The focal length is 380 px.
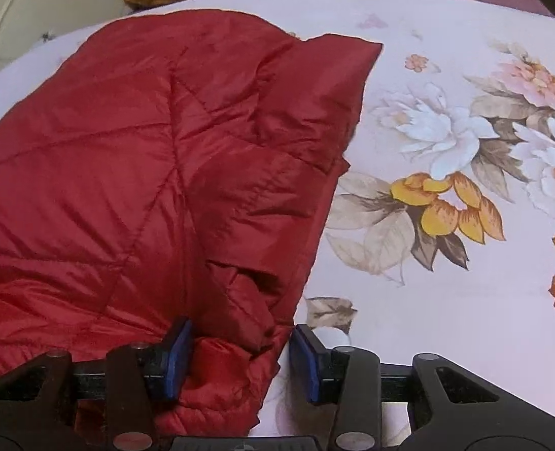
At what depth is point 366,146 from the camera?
0.21m

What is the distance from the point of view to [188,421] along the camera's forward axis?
92 mm

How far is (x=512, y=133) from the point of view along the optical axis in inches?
8.33

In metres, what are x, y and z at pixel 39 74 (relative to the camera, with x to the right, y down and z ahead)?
(-0.314, -0.210, 0.409)

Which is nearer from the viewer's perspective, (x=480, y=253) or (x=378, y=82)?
(x=480, y=253)

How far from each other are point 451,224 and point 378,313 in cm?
6.1

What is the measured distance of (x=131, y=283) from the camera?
0.14 m

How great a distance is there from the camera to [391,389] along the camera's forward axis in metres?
0.08

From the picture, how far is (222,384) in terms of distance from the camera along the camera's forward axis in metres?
0.10

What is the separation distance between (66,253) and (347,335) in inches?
4.68

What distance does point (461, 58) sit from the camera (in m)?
0.28

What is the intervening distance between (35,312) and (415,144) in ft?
0.70

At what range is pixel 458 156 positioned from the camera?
0.655ft

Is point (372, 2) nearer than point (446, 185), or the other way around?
point (446, 185)

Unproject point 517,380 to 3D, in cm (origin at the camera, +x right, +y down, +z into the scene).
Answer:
(9.0, 5.5, 11.1)

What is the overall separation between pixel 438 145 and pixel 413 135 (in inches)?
0.65

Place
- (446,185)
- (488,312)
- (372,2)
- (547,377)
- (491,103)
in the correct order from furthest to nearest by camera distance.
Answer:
(372,2) → (491,103) → (446,185) → (488,312) → (547,377)
